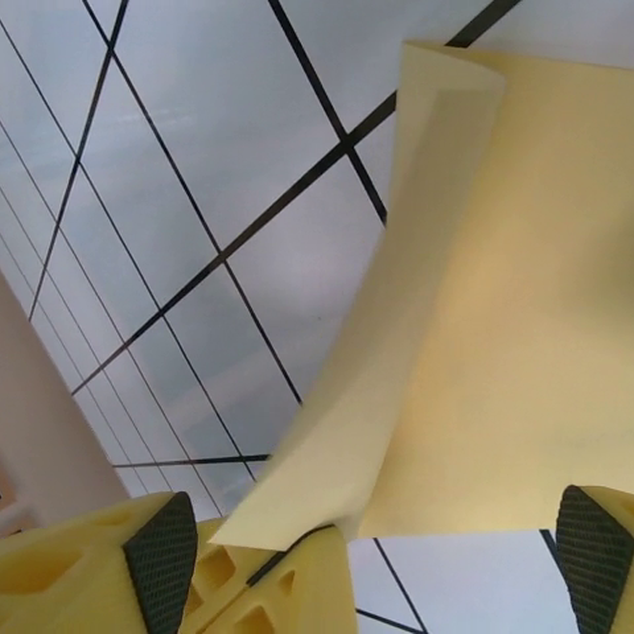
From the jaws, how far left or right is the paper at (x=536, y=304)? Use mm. 41 mm to the right, more or less.
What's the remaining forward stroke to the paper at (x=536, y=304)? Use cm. 5.0 cm or so.
